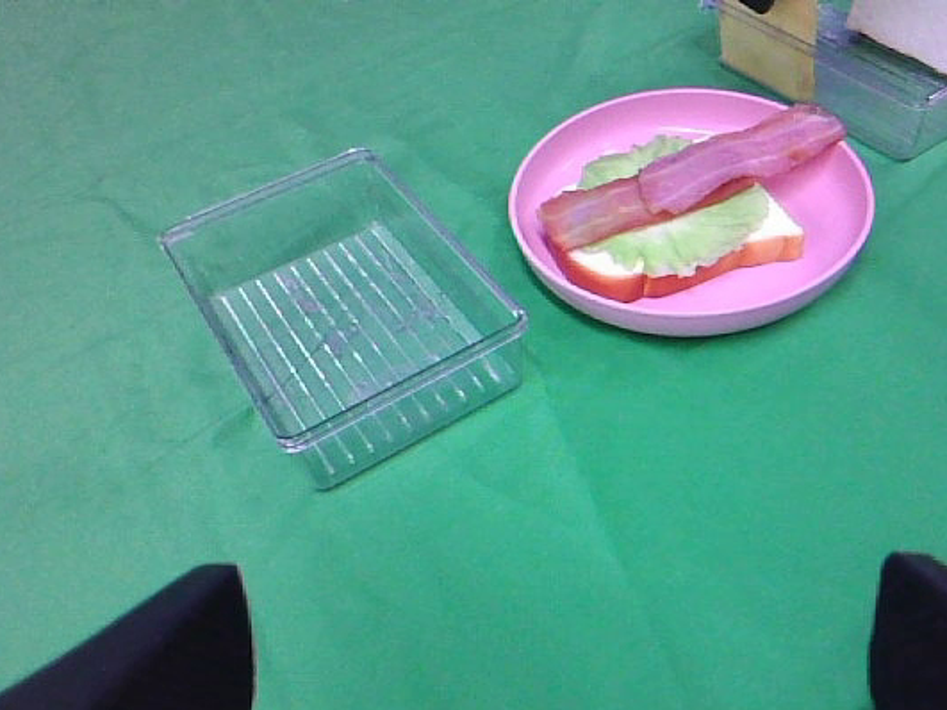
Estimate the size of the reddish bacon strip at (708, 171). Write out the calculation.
Real size ~ 19.1 cm
Edges: (546, 231), (839, 123)
Size in pixels = sqrt((839 - 546)**2 + (231 - 123)**2) = 312 px
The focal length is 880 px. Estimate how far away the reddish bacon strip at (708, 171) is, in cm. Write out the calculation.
Distance = focal length * real size / size in pixels = 880 * 19.1 / 312 = 53.9 cm
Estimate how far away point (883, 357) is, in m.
0.47
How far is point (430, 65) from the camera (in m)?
0.69
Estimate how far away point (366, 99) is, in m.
0.67
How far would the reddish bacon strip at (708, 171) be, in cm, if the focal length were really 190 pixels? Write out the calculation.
Distance = focal length * real size / size in pixels = 190 * 19.1 / 312 = 11.6 cm
